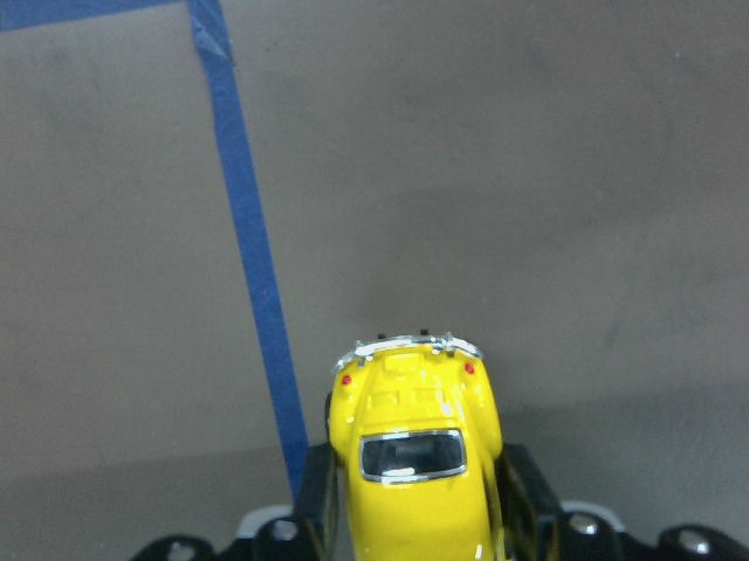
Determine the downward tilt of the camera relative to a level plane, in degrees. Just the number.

75

